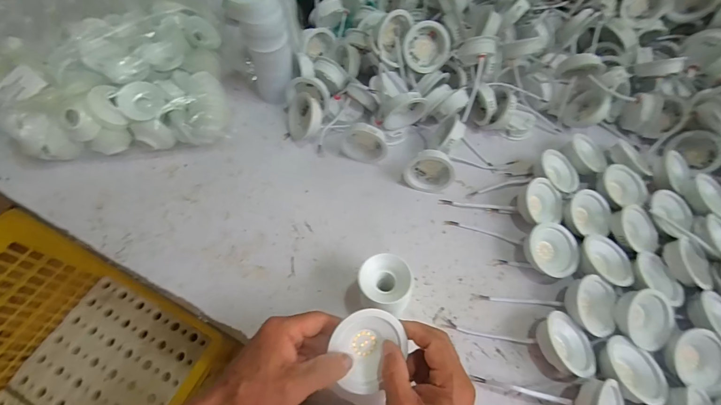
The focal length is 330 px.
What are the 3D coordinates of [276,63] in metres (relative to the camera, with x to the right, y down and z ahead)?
(-0.132, -0.218, 0.524)

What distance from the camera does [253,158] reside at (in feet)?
1.70

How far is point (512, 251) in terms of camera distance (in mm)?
468

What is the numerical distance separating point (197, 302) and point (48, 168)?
322mm

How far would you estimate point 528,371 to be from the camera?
1.296 feet

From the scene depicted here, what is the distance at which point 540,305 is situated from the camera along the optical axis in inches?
16.63

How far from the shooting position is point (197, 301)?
0.41m

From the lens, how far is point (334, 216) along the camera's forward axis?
1.567 feet

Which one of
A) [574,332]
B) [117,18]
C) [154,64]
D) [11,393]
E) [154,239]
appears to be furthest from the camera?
[11,393]

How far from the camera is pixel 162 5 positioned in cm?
58.8

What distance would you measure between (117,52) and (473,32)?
586 mm

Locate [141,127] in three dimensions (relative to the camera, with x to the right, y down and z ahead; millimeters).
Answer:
(-310, -106, 471)

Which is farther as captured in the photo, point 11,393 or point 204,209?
point 11,393

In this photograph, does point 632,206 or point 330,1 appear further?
point 330,1

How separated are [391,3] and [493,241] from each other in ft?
1.70

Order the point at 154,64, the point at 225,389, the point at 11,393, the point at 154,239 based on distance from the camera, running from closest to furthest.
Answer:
the point at 225,389
the point at 154,239
the point at 154,64
the point at 11,393

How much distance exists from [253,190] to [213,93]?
16.4 centimetres

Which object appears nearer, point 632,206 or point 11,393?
point 632,206

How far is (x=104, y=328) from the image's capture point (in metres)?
1.03

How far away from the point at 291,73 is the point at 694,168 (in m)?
0.66

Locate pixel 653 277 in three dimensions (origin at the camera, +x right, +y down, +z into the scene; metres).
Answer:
(0.395, 0.102, 0.449)

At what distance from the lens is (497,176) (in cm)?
52.2

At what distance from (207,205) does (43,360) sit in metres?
0.97
